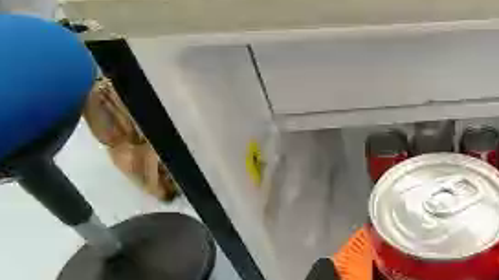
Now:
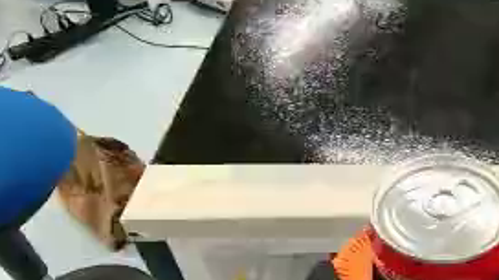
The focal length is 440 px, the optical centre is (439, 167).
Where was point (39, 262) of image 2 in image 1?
[80, 199]
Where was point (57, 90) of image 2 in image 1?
hidden
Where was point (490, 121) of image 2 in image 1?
out of view
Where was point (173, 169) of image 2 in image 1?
out of view
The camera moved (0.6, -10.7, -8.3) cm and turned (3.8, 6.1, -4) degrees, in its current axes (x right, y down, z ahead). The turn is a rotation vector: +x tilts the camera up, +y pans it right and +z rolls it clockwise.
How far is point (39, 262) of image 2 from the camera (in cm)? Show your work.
Same point in image 1: (80, 199)
Lens distortion: too large to triangulate
Estimated depth: about 75.0 cm
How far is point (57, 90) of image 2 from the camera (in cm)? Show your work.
Same point in image 1: hidden, so can't triangulate
Estimated depth: about 157.0 cm
